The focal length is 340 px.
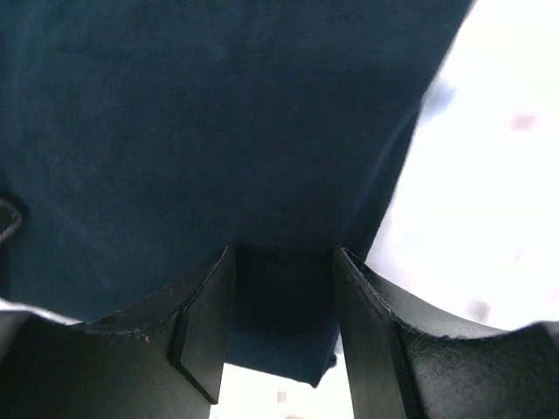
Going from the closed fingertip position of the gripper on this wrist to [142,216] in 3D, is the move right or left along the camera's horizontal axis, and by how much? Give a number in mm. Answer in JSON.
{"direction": "left", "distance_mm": 62}

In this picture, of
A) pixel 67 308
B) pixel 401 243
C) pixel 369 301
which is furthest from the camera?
pixel 67 308

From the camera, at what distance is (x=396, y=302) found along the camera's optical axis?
86 mm

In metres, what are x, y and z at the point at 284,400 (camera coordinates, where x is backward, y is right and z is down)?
(-0.192, -0.001, 0.104)

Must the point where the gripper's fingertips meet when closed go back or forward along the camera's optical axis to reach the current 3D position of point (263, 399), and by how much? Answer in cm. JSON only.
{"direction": "forward", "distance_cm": 4.5}

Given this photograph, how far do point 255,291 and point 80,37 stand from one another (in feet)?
0.415

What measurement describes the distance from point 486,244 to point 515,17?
82mm

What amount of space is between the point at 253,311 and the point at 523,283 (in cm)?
11.7

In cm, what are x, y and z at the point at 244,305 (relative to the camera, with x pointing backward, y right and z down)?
(-15.8, -1.9, 4.1)

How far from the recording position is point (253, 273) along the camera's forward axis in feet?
0.498

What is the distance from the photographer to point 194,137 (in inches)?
5.43

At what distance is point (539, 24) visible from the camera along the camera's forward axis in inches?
4.33

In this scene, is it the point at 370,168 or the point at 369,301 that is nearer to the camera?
the point at 369,301

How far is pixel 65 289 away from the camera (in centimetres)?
17.3

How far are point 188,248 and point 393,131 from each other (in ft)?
0.324

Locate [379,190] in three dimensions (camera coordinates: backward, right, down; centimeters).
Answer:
(-13.5, 3.7, -1.0)

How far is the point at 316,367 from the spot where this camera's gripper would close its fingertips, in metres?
0.059

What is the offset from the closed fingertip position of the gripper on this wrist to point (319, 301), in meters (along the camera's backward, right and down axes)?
(-0.003, 0.016, 0.021)

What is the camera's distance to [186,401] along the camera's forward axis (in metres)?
0.079

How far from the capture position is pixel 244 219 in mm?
144

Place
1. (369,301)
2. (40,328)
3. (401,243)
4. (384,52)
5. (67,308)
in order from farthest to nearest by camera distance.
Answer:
(67,308)
(401,243)
(384,52)
(369,301)
(40,328)

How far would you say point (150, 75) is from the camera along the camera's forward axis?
134 millimetres

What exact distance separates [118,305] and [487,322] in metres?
0.175

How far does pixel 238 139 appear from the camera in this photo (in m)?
0.135

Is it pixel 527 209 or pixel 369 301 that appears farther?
pixel 527 209

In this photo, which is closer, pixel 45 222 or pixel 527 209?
pixel 527 209

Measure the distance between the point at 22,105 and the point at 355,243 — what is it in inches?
6.14
